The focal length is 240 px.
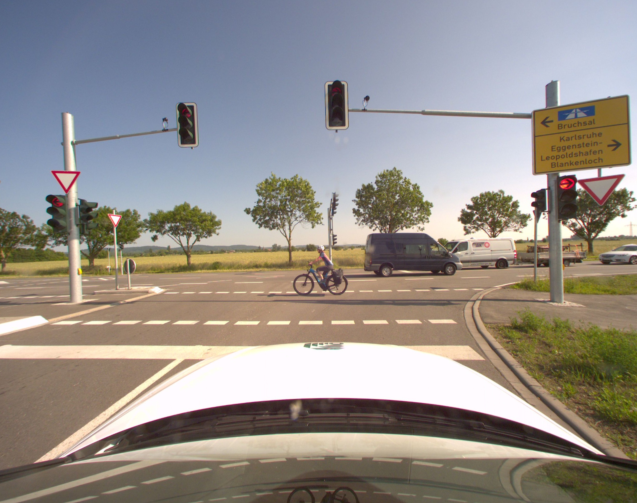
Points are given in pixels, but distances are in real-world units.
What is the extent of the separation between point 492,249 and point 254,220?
84.1 feet

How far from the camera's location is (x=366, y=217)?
31.9m

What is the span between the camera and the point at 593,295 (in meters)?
7.74

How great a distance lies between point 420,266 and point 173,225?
1235 inches

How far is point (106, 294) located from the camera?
958 centimetres

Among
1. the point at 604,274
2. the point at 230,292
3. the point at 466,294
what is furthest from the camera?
the point at 604,274

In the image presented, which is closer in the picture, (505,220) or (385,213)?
(385,213)

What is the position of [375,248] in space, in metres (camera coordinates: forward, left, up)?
(14.24, -3.34, 0.19)

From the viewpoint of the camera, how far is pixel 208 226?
34263 mm

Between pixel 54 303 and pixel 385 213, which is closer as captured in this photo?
pixel 54 303

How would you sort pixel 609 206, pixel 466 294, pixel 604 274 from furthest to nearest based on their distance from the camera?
pixel 609 206
pixel 604 274
pixel 466 294

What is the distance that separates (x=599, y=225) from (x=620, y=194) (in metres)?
4.33

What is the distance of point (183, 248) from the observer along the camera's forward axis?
34.1m

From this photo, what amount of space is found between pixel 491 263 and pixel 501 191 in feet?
66.7

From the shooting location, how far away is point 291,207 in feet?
100

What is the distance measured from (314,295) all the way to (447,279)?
24.9ft

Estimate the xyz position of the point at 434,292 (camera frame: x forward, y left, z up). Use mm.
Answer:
(8510, -4088, -1405)

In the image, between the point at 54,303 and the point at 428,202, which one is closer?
the point at 54,303

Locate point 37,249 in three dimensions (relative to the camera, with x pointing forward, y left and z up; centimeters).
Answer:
(3436, 3915, 28)

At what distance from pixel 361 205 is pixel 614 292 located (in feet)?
90.1

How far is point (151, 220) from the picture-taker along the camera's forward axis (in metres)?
31.2

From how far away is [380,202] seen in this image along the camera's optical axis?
106 ft

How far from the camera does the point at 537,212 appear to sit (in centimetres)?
904
